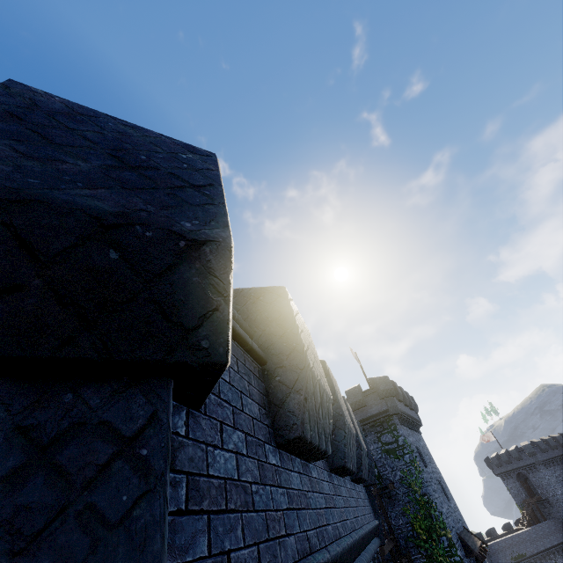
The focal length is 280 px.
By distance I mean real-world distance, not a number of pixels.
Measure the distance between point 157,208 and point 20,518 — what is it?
49.2 inches

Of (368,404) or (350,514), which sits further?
(368,404)

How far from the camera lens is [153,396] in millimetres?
1161

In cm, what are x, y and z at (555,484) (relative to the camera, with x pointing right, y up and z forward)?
(4636, -3430, 4762)

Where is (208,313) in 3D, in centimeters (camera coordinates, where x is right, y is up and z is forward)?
(-35, -15, 135)

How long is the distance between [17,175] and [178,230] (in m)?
0.68

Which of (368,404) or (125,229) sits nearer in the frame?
(125,229)

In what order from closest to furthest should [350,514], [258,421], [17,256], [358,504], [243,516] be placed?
[17,256]
[243,516]
[258,421]
[350,514]
[358,504]

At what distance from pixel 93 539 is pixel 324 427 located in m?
2.87

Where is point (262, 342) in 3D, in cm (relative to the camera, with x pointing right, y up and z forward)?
(-22, -71, 327)

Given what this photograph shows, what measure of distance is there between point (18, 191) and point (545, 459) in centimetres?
7533

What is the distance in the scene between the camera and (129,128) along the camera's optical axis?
196 cm

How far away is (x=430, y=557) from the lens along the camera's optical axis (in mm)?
19094

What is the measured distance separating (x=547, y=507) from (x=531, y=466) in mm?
6140

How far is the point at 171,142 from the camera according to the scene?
2.10m

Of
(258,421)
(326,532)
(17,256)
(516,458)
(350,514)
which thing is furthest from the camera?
(516,458)

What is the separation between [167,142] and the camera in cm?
207

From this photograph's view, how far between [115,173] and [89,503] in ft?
4.79

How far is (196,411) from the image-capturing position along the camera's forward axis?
1.58 meters

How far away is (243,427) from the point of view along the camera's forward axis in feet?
6.82

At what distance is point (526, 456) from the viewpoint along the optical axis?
167 ft

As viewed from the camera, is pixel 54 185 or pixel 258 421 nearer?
pixel 54 185

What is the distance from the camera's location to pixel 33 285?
41.9 inches
